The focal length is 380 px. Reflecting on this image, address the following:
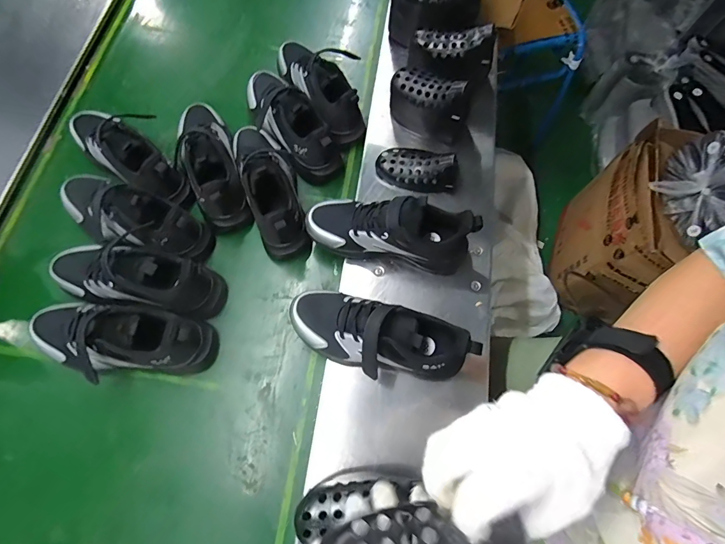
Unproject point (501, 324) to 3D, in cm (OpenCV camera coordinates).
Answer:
(44.2, 16.5, 120.5)

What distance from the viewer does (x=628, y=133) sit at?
128.4cm

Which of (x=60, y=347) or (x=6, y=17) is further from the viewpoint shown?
(x=6, y=17)

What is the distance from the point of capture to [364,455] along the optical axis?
74.4 cm

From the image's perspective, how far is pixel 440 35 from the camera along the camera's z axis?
653 mm

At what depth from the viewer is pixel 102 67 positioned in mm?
754

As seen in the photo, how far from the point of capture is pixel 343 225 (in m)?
0.563

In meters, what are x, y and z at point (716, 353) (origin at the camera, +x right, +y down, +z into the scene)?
(0.232, 0.053, 0.248)

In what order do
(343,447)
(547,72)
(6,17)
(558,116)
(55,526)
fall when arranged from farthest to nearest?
(558,116) → (547,72) → (6,17) → (343,447) → (55,526)

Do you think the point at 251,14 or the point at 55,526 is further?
the point at 251,14

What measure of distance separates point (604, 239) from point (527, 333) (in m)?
0.339

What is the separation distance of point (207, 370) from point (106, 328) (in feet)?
0.466

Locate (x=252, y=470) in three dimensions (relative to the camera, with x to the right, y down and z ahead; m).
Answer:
(-0.151, 0.273, 0.525)

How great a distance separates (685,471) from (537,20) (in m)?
1.247

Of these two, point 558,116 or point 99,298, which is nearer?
point 99,298

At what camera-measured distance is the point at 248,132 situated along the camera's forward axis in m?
0.652

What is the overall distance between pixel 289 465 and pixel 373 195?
1.442 feet

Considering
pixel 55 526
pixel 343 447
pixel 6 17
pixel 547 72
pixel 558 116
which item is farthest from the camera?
pixel 558 116

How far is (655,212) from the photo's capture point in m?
0.939

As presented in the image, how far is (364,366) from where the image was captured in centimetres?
48.3

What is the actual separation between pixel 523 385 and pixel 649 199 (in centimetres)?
64.3

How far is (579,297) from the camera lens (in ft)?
3.982

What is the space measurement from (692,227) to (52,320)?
129.5cm
